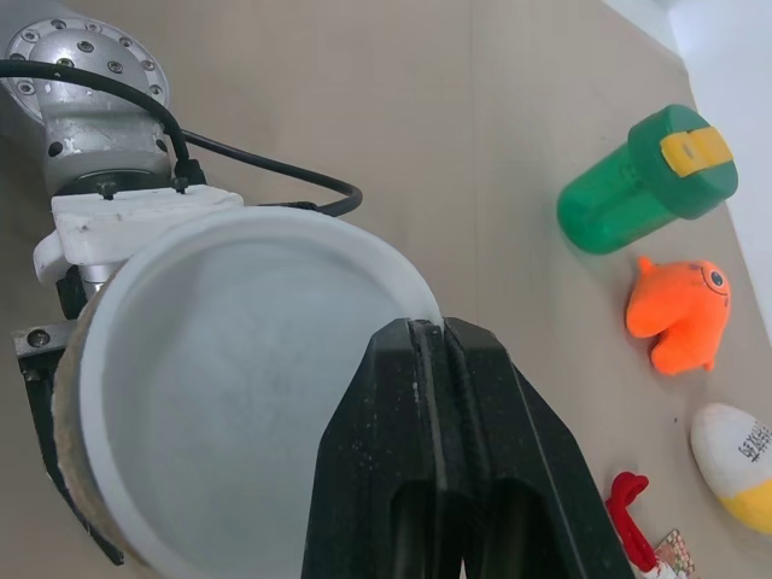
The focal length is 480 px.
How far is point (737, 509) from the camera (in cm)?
35.1
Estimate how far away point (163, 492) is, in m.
0.08
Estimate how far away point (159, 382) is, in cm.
9.2
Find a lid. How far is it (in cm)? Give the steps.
Pixel: (682, 157)
Edge pixels: (654, 114), (713, 208)
Apparent size = √((713 - 654)² + (208 - 114)²) = 111 px
True size ≈ 7.8 cm
Distance = focal length × true size / apparent size = 480 × 7.8 / 111 = 33.7 cm
